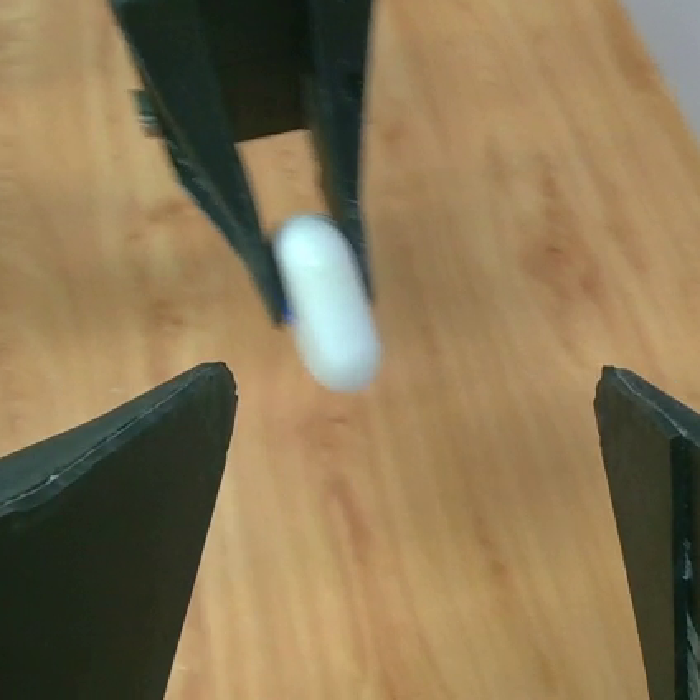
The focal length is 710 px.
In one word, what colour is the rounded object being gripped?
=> White
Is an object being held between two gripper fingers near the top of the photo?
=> Yes, it is
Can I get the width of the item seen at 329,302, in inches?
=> The item seen at 329,302 is approximately 1.0 inches in width.
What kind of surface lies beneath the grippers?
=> A light wood-grain surface
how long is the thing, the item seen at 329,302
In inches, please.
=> The estimate for the length of the item seen at 329,302 is 2.5 inches.
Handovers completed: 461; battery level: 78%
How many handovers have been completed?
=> 461 handovers
